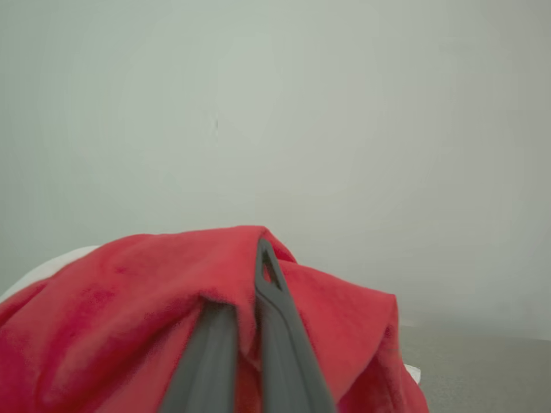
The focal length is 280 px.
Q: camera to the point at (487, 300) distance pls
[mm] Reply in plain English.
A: About 757 millimeters from the camera.
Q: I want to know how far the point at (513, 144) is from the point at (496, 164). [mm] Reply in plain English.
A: Around 50 millimeters.
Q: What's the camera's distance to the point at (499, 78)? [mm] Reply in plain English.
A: That's 574 millimeters.
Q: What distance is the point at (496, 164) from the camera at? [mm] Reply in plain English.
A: About 630 millimeters from the camera.
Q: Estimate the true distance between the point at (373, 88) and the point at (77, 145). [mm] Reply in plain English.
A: I'd say 578 millimeters.
